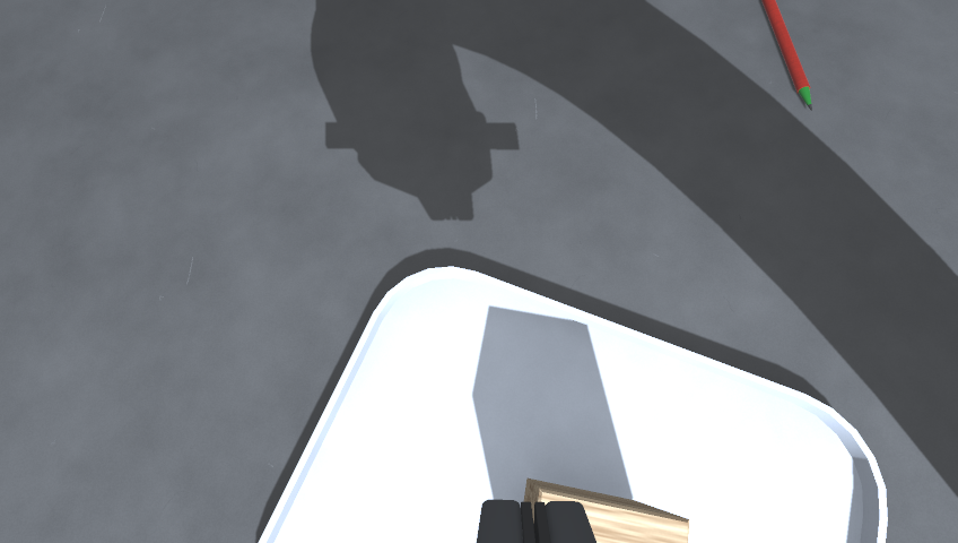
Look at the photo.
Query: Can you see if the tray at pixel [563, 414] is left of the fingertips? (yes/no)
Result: No
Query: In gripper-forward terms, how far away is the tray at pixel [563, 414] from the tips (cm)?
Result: The tray at pixel [563, 414] is 11.6 centimetres ahead.
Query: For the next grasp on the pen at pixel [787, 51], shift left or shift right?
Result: I'd say right.
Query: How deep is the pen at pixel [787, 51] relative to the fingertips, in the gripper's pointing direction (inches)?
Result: Roughly 9.4 inches.
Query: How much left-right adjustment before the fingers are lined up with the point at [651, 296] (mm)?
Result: That's 76 millimetres to the right.
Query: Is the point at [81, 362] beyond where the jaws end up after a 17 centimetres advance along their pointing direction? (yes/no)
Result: No
